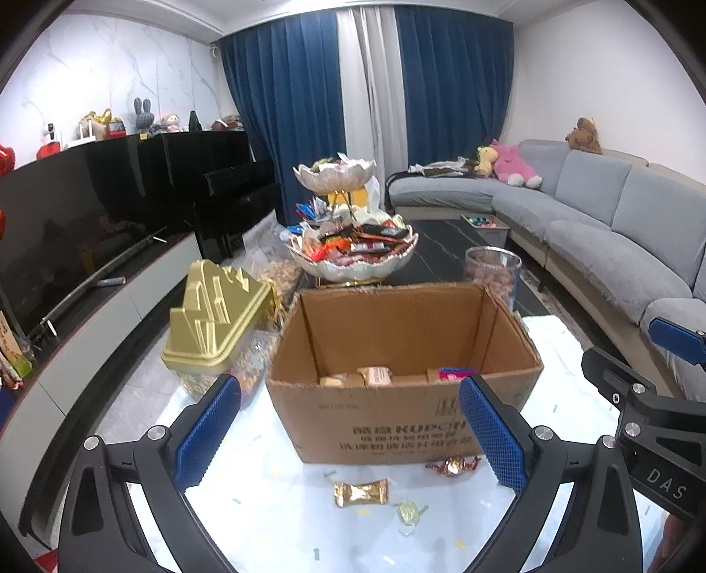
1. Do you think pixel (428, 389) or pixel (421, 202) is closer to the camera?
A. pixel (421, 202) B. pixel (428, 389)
B. pixel (428, 389)
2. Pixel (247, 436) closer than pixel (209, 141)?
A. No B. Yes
B. Yes
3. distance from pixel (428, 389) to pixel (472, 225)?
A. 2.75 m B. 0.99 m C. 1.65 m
C. 1.65 m
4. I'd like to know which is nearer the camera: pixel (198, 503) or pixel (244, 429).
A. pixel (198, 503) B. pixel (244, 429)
A. pixel (198, 503)
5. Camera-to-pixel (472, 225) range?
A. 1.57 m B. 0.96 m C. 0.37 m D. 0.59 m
A. 1.57 m
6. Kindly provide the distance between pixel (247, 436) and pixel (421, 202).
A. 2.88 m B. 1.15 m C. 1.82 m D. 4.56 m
C. 1.82 m
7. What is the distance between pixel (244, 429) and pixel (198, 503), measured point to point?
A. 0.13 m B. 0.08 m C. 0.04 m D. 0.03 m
A. 0.13 m
